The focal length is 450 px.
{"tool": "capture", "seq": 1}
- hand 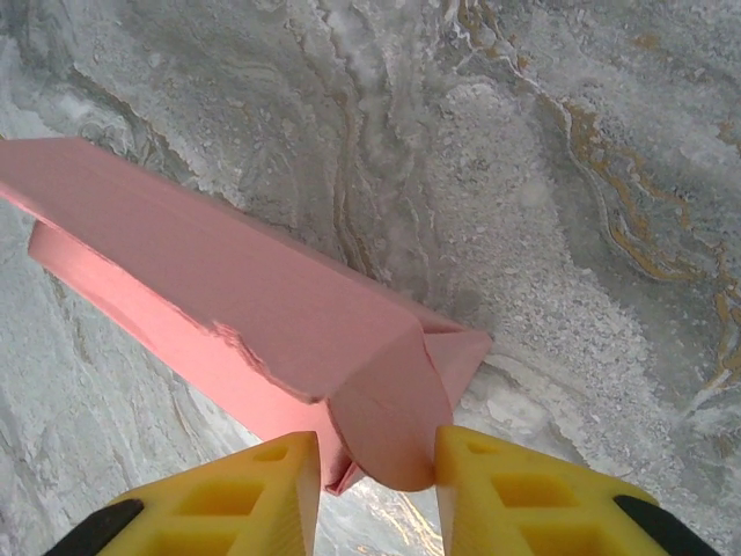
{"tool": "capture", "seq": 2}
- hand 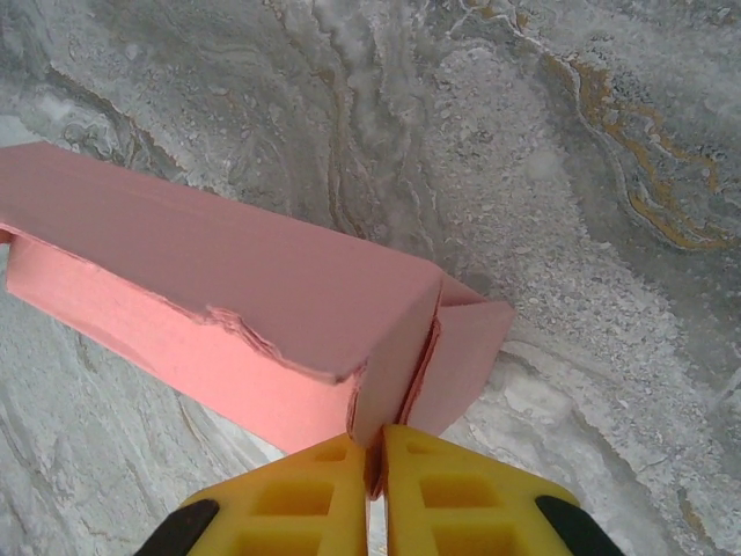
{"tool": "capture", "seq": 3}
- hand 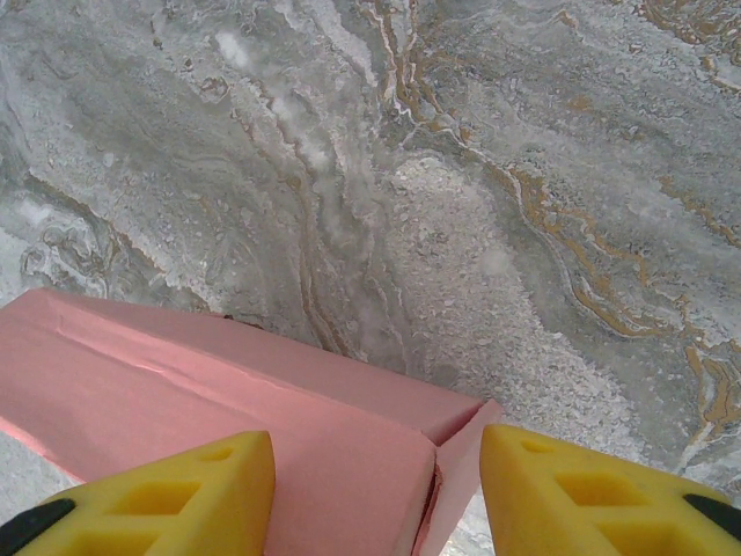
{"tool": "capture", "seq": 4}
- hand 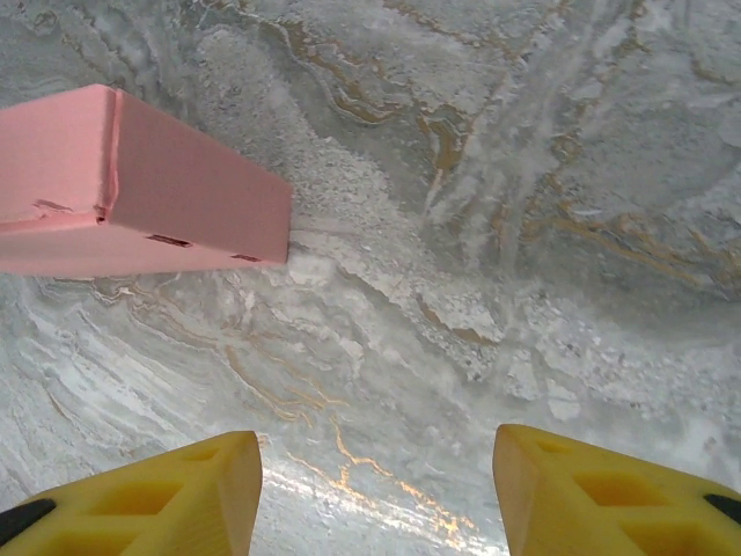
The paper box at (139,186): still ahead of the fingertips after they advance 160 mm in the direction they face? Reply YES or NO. NO.
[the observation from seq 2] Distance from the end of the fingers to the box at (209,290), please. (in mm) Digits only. 47
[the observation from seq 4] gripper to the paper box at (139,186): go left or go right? left
